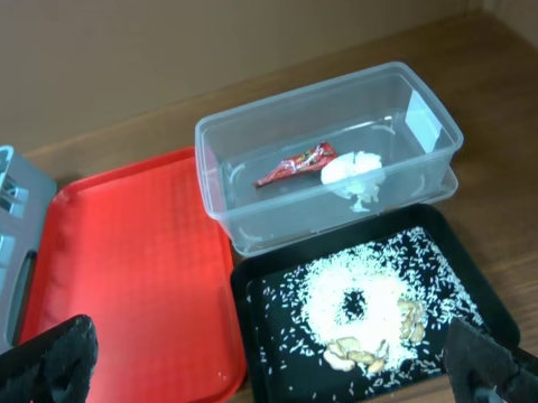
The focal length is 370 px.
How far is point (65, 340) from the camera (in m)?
0.08
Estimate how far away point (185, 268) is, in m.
0.51
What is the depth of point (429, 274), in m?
0.43
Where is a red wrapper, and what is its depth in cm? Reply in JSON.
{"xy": [307, 162], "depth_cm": 55.1}
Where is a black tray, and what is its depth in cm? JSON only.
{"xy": [309, 378], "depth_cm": 39.3}
